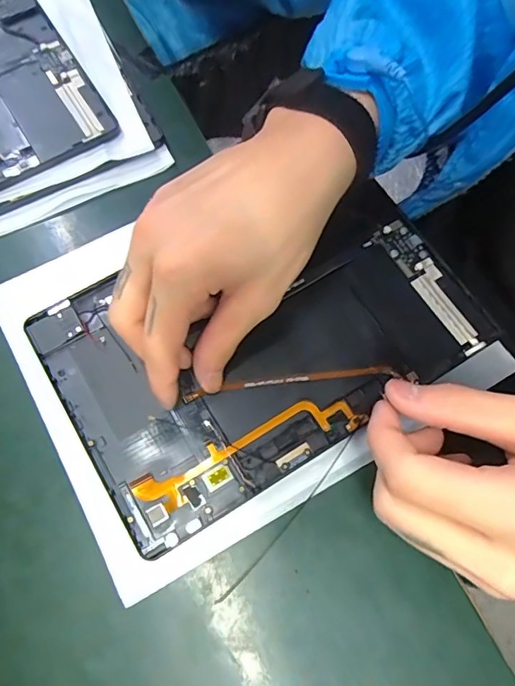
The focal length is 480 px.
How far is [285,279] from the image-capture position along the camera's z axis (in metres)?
0.232

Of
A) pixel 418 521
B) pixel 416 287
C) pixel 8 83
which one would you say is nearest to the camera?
pixel 418 521

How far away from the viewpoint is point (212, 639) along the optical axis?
22.9 cm

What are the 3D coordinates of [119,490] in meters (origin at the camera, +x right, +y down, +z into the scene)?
(-0.073, 0.078, 0.247)

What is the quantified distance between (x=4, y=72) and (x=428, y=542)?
391 mm

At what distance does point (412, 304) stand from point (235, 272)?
12.9 centimetres

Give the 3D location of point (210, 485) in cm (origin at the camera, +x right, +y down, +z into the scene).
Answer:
(-2.5, 7.7, 25.0)

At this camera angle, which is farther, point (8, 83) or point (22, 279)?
point (8, 83)

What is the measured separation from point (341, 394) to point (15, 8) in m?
0.367

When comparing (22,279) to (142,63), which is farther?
(142,63)

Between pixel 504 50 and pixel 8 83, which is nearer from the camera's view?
pixel 504 50

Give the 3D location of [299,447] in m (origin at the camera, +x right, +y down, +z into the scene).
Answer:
(0.023, 0.058, 0.258)

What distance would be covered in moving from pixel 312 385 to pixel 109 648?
0.171 meters

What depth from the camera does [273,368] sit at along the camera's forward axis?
277mm

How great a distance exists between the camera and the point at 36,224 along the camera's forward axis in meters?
0.308

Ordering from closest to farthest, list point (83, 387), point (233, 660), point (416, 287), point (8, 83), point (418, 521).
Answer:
point (418, 521) → point (233, 660) → point (83, 387) → point (416, 287) → point (8, 83)

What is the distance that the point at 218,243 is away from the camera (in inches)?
8.22

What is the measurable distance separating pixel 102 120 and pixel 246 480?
260 mm

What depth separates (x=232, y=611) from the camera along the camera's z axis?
0.767 feet

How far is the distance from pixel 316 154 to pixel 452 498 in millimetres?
156

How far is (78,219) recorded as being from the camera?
313mm

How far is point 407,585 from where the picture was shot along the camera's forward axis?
23.9 cm

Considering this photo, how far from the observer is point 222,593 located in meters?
0.236
